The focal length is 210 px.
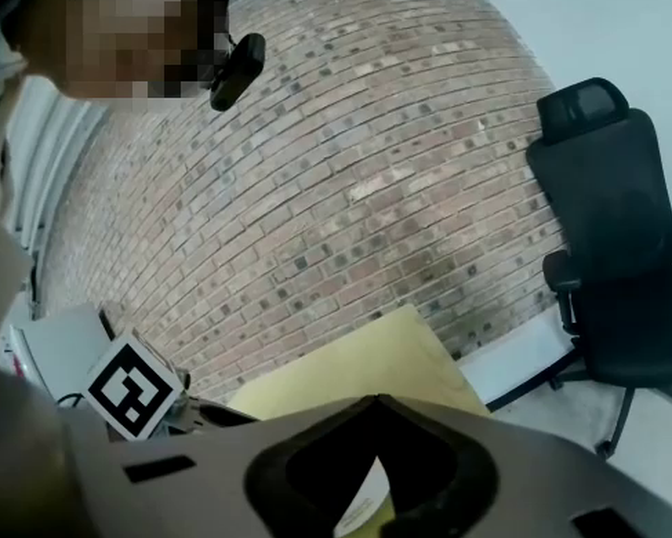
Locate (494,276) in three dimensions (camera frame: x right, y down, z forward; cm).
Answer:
(58.2, 1.7, 63.0)

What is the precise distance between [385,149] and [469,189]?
1.051 feet

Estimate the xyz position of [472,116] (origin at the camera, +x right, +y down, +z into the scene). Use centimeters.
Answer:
(46.2, -57.4, 56.9)

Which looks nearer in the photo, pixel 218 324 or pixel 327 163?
pixel 327 163

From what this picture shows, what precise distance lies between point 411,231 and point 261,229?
527 millimetres

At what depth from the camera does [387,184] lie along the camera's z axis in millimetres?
660

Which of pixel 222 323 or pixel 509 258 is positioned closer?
pixel 509 258

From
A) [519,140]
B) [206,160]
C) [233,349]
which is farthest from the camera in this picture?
[233,349]

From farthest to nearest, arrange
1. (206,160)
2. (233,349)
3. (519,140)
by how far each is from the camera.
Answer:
(233,349) > (206,160) > (519,140)

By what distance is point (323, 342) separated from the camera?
77.3 cm

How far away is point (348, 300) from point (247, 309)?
0.40 m

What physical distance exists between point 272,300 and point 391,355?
56.0cm

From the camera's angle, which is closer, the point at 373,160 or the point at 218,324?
the point at 373,160

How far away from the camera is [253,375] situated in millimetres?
851

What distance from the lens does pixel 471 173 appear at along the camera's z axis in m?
0.60

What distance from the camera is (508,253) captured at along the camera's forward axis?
609mm

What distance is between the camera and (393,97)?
2.005 ft

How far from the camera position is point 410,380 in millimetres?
244

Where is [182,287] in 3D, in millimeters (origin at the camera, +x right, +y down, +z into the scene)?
(-681, 68, 846)

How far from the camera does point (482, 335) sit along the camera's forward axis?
0.67 metres

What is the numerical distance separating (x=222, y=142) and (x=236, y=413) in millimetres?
897

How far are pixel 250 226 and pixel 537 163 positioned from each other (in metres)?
1.07

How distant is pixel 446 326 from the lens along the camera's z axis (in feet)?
2.26
